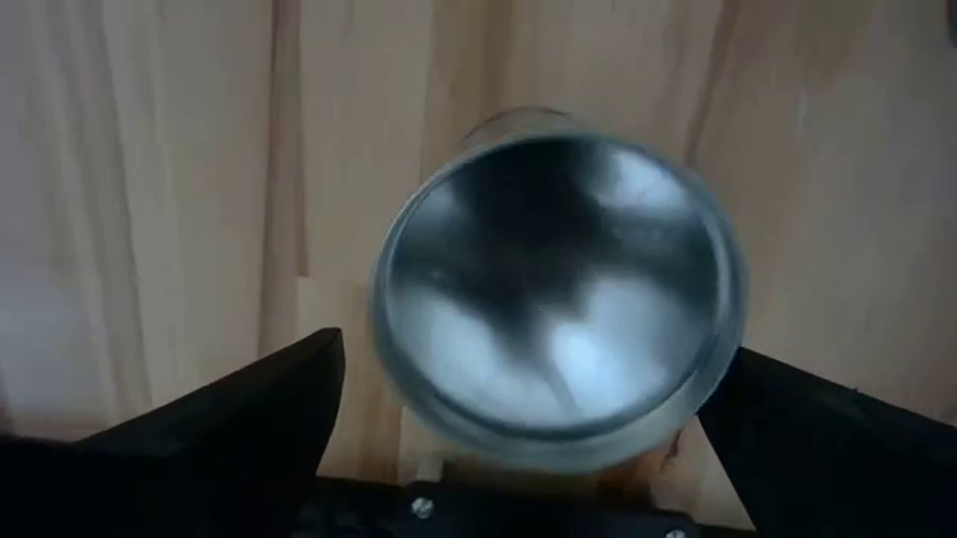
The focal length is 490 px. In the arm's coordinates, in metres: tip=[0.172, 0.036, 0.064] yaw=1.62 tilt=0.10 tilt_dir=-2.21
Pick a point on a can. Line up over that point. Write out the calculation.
Can: pixel (557, 292)
Where the gripper would land: (526, 358)
Offset right in the image ~ 0.005 m
Offset up in the image ~ 0.023 m
Image right, in the arm's axes = (cos(yaw), sin(yaw)) = (cos(1.62), sin(1.62)) = (-0.049, 0.999)
Image up, in the arm's axes = (-sin(yaw), cos(yaw)) = (-0.999, -0.049)
Move = offset right * image right + offset up * image up = 0.005 * (-0.049, 0.999) + 0.023 * (-0.999, -0.049) = (-0.023, 0.004) m
Target = tip + move = (0.172, 0.036) + (-0.023, 0.004) = (0.149, 0.040) m
Distance to move = sqrt((-0.023)**2 + 0.004**2) = 0.023 m
Lined up before the move (within 0.02 m)? 0.023 >= 0.02, so no
